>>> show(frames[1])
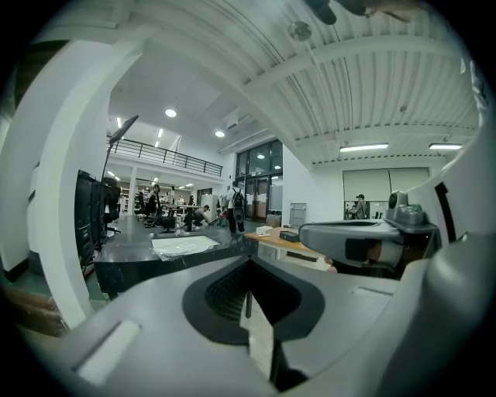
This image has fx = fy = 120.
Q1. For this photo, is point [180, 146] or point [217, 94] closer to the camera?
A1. Point [217, 94] is closer.

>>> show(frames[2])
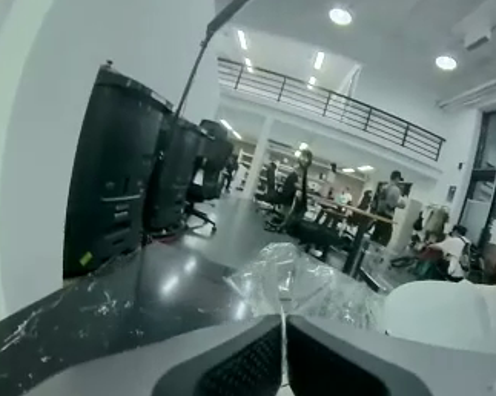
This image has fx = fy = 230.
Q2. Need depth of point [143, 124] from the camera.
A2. I'd say 1.13 metres.

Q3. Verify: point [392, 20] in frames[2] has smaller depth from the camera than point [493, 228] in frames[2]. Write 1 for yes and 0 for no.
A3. 0

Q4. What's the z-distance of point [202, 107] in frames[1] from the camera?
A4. It's 4.42 metres away.

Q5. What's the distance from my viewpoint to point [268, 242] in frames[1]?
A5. Depth: 1.33 metres.

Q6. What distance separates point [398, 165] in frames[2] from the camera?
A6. Around 5.57 metres.

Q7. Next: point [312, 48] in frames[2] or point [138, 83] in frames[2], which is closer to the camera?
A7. Point [138, 83] in frames[2], by the look of it.

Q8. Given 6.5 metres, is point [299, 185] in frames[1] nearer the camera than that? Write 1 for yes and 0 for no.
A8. 1

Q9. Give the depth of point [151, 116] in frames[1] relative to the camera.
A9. Roughly 4.15 metres from the viewpoint.

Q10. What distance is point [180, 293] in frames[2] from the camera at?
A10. It's 0.39 metres away.

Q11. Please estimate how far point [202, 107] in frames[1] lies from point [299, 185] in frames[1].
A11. Somewhere around 5.59 metres.

